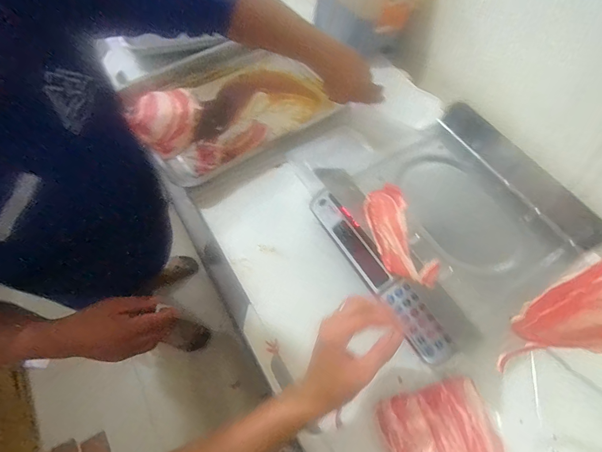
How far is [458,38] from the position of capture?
0.82 meters

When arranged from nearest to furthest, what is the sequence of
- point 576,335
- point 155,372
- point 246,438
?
1. point 576,335
2. point 246,438
3. point 155,372

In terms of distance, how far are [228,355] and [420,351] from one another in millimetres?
1181

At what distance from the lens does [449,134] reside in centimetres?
67.2

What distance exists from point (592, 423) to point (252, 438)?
1.999 ft

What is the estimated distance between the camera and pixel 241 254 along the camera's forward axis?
2.100 ft

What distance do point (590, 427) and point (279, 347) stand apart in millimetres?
559

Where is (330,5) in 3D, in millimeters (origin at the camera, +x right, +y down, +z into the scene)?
(74, -550, 864)

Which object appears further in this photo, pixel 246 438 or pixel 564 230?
pixel 564 230

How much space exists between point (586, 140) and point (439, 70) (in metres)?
0.38

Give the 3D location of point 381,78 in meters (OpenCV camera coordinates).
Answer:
(0.173, -0.319, 0.746)

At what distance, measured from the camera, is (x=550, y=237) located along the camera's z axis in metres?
0.59

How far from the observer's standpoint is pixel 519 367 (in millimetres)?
572

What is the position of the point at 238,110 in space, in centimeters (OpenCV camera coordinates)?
(-14.6, -26.9, 80.7)

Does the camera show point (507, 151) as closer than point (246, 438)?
No

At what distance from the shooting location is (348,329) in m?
0.39

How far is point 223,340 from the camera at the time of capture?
5.052ft

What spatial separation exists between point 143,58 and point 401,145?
686 mm

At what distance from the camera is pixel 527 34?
70.8cm

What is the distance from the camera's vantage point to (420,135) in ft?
2.25

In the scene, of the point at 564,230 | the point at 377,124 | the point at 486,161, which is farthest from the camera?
the point at 377,124

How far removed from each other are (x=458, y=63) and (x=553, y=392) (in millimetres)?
747

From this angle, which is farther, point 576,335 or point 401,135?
point 401,135
